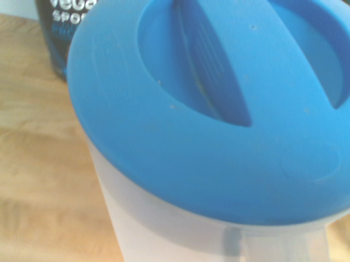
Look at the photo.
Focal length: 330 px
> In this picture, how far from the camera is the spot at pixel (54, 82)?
0.514m
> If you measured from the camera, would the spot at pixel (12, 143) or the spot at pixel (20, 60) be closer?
The spot at pixel (12, 143)
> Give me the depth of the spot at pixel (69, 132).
0.468m
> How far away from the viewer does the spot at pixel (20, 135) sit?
0.455m
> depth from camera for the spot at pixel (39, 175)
0.426m
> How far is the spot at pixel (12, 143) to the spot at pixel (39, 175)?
0.063m
